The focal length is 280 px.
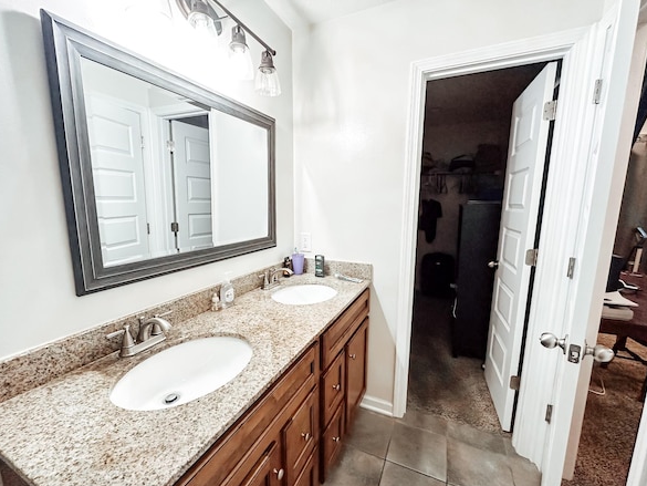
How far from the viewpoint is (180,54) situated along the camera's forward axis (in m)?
1.12

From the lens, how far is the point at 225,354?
1047mm

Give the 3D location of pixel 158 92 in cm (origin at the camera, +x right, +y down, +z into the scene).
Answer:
(-62, -56, 104)

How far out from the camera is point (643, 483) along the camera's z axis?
31.3 inches

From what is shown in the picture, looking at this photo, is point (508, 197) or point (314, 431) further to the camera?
point (508, 197)

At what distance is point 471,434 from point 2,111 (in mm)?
2430

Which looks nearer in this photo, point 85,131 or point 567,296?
point 85,131

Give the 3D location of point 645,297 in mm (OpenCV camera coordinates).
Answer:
(2144, 366, 1979)

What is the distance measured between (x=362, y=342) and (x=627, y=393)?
1.94 meters

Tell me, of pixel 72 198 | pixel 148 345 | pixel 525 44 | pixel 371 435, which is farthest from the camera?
pixel 371 435

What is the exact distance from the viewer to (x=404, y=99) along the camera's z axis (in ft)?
5.36

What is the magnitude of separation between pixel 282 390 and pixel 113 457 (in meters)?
0.45

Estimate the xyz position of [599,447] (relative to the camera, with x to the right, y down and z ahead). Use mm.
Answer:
(1504, 1120, 1591)

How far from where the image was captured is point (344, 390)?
4.87ft

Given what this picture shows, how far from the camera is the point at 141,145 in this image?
99cm

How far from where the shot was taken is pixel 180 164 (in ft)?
3.81

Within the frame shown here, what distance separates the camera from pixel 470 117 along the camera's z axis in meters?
3.60

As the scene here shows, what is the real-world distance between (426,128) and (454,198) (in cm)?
105

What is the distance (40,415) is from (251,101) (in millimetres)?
1491

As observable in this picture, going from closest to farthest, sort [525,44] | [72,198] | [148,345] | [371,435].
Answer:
[72,198] < [148,345] < [525,44] < [371,435]

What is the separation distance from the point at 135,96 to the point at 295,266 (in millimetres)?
1227

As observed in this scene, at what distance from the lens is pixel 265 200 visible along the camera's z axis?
1705 millimetres
